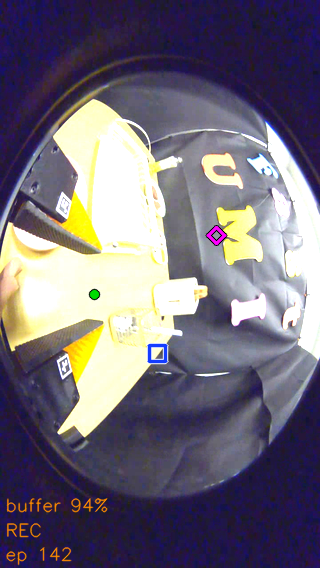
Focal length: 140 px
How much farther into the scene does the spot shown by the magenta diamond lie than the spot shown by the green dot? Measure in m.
Roughly 0.437 m.

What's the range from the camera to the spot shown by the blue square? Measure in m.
The spot shown by the blue square sits about 0.564 m away.

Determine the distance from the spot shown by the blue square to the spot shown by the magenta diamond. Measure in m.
That's roughly 0.720 m.

